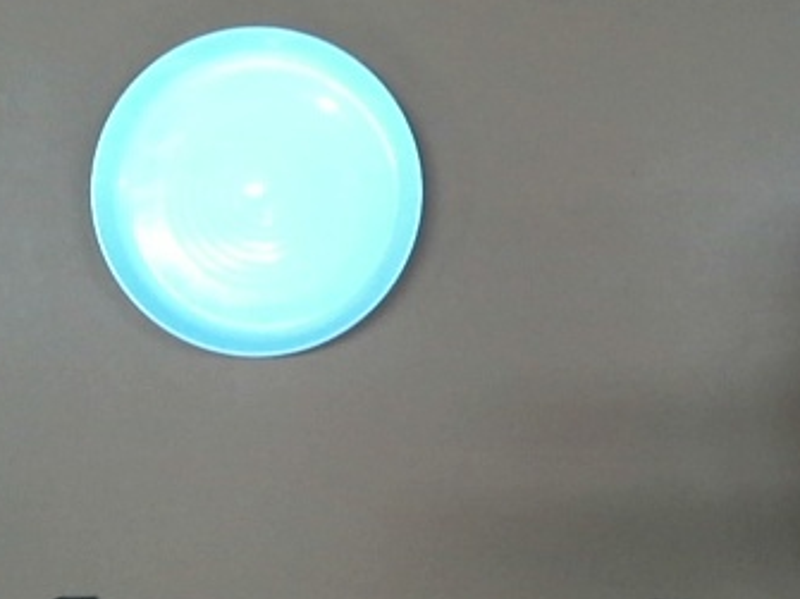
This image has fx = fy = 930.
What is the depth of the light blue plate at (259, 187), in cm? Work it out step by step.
True span: about 18.6 cm
Edges: (140, 307), (373, 74)
Span in pixels = sqrt((373 - 140)^2 + (307 - 74)^2) = 330 px
Depth = focal length * true span / span in pixels = 930 * 18.6 / 330 = 52.4 cm
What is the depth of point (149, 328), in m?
0.533
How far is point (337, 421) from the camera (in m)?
0.538
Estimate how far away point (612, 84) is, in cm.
54.8
